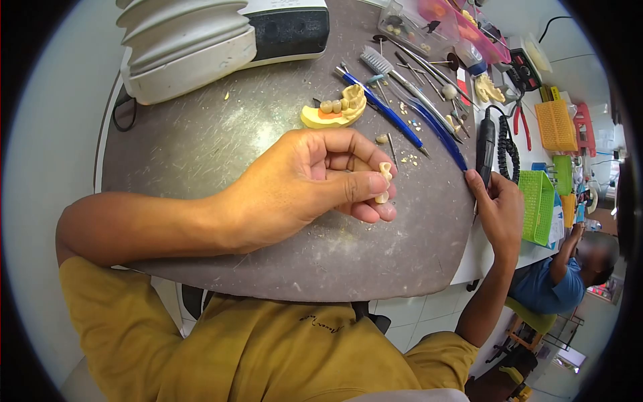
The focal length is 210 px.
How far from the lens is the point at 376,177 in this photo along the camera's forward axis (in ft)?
0.44

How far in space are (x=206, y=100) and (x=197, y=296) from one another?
435 mm

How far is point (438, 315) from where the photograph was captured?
4.308 feet

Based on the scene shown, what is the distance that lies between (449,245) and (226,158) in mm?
278

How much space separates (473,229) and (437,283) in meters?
0.10

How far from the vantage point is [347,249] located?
20.3 centimetres

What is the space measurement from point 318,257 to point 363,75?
0.20 m

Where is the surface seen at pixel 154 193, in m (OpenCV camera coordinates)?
(-0.167, -0.016, 0.159)

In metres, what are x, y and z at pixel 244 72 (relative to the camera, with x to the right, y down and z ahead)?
(-0.074, -0.136, 0.162)

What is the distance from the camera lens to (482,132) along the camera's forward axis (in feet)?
0.68

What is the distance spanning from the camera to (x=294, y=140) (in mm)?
133

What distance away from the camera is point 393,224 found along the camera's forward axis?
0.21 metres

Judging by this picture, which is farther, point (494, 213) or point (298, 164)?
point (494, 213)

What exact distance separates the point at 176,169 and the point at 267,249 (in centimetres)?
12.1

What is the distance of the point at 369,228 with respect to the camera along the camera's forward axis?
20.4cm

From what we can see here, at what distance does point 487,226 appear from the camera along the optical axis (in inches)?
7.79

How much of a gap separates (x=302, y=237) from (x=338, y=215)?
4.0 cm

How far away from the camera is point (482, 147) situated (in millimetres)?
210

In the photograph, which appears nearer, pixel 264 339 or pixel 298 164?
pixel 298 164

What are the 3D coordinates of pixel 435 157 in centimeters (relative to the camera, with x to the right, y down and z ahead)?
(13.7, -6.2, 20.9)
